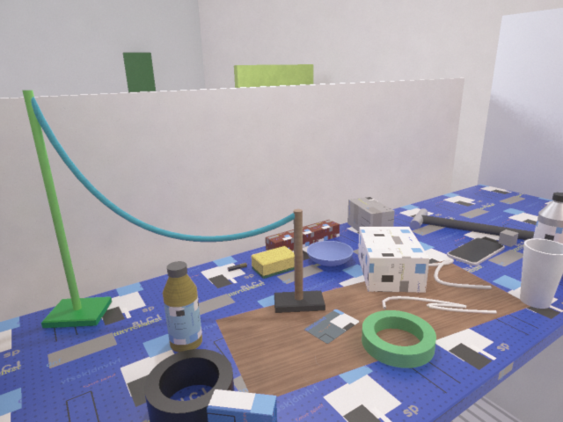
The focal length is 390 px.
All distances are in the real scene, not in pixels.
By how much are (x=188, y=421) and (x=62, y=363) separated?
274mm

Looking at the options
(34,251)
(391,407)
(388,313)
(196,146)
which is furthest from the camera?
(196,146)

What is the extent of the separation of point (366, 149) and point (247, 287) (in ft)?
2.293

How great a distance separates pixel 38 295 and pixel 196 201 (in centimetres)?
40.7

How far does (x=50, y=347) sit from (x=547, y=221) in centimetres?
98.9

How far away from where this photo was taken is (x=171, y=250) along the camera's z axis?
1.000 metres

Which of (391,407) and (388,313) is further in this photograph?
(388,313)

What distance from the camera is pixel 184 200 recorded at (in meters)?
0.982

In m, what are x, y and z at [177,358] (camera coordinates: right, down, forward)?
(-0.143, 0.203, 0.535)

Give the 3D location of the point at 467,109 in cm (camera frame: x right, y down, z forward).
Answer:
(125.4, -68.5, 262.3)

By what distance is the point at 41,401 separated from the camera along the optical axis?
20.91 inches

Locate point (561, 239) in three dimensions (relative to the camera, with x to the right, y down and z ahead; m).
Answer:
(0.597, 0.061, 0.830)

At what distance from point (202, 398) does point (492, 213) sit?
3.431 feet

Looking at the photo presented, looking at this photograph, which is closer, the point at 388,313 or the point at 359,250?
the point at 388,313

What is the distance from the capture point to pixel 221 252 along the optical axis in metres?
1.084

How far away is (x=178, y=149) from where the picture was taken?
93.9 centimetres

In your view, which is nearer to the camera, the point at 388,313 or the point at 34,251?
the point at 388,313

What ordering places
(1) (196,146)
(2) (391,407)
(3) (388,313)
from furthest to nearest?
(1) (196,146) > (3) (388,313) > (2) (391,407)

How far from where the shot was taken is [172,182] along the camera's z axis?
95.3 cm

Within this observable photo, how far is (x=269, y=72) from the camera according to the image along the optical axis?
2.169 metres

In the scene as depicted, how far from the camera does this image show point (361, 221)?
40.85 inches

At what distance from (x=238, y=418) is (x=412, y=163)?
1222 mm

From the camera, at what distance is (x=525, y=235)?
0.976 metres
